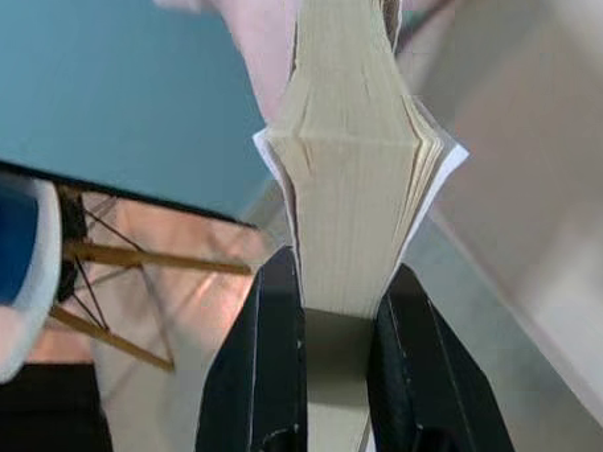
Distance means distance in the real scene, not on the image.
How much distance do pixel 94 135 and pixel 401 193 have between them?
840 mm

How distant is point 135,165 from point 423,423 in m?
0.886

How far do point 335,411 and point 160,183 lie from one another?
88.8 cm

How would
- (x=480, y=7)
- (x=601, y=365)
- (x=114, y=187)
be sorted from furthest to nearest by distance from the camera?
(x=114, y=187), (x=480, y=7), (x=601, y=365)

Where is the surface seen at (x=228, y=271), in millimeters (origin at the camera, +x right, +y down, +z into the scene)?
(-161, 97, 1167)

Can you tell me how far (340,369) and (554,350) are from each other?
0.647ft

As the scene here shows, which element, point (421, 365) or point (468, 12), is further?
point (468, 12)

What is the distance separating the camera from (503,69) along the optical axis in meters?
0.303

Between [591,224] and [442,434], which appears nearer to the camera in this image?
[442,434]

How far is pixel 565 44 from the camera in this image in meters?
0.278

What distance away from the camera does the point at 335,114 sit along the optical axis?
76mm

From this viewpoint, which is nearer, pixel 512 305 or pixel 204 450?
pixel 204 450

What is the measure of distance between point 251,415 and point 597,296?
0.729ft

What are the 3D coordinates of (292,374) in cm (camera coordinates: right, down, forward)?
(-0.1, 1.9, 7.0)

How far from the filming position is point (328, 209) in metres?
0.077

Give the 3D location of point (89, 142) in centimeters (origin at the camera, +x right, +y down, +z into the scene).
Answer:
(-33.7, -13.3, 83.3)

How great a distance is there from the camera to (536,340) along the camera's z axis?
0.852 ft

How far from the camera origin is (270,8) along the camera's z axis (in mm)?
337

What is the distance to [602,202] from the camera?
24.8 cm

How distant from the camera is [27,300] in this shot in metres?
0.909

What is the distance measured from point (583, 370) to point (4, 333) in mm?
961

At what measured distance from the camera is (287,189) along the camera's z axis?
7.7 centimetres

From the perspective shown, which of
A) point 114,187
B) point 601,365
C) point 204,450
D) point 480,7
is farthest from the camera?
point 114,187
